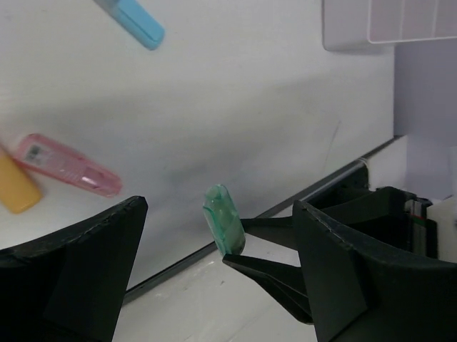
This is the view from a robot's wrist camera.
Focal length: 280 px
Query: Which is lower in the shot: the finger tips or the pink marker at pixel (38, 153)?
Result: The finger tips
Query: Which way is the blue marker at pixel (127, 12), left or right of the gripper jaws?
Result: Left
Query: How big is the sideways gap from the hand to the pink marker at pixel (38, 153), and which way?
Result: Left by 13.9cm
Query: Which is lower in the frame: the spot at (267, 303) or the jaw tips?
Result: The spot at (267, 303)
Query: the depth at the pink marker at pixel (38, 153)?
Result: 21.2cm
